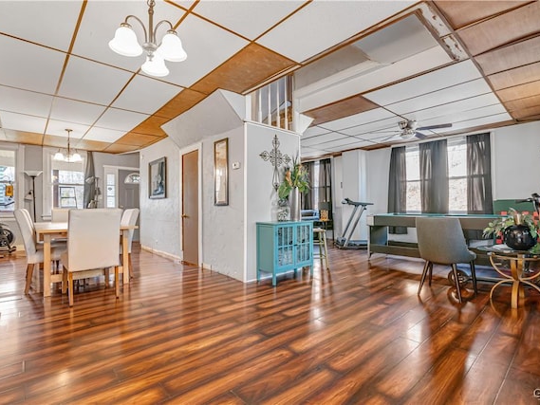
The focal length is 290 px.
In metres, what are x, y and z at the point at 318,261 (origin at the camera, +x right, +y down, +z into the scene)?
(0.95, 1.17, 5.76)

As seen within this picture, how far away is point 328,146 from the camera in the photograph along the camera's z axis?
24.7 feet

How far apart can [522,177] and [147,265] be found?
284 inches

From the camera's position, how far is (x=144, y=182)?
745cm

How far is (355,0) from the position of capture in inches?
85.7

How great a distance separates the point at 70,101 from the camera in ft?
13.5

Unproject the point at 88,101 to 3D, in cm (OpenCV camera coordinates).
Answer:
(-265, -147, 418)

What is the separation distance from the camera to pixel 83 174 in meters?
7.94

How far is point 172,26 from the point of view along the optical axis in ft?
7.83

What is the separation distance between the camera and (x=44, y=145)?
23.6 ft

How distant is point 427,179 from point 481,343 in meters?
5.14

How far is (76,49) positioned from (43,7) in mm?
618

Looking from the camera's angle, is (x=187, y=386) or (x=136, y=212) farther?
(x=136, y=212)

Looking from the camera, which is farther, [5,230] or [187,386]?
[5,230]

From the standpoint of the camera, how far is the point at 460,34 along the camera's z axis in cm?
264

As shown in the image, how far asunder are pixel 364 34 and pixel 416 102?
7.28ft

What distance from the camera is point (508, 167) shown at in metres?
5.67

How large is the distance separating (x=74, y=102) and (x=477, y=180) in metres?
7.42

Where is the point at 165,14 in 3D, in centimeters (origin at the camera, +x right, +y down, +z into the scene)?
(-84, -150, 230)

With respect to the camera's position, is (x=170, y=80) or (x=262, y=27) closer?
(x=262, y=27)

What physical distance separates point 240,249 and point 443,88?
11.6 ft

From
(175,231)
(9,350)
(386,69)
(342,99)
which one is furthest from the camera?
(175,231)

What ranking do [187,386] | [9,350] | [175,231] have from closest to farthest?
[187,386], [9,350], [175,231]
